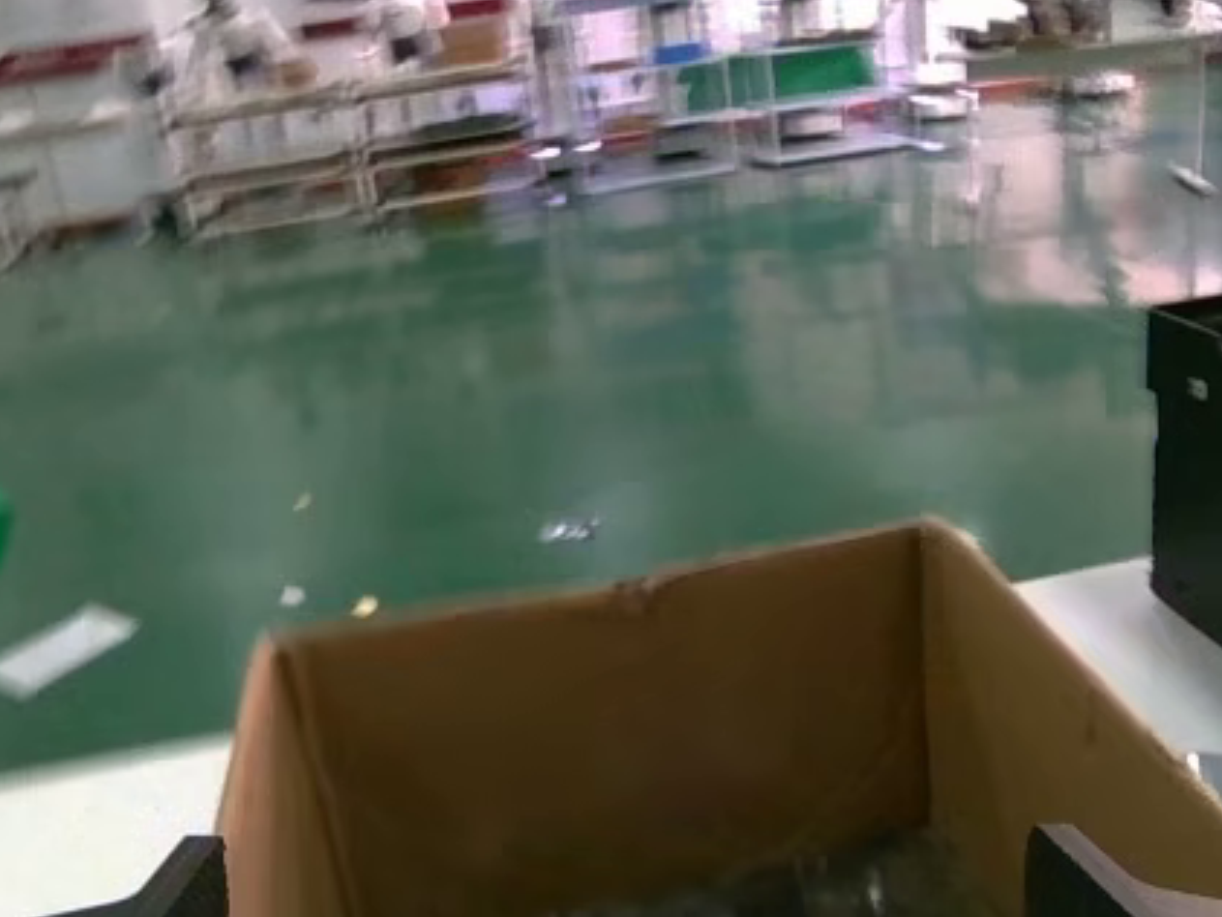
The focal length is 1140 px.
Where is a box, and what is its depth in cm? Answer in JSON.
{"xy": [500, 764], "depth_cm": 41.6}
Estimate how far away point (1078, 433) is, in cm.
285.2
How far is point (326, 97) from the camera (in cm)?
599.1
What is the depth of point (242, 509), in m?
3.027
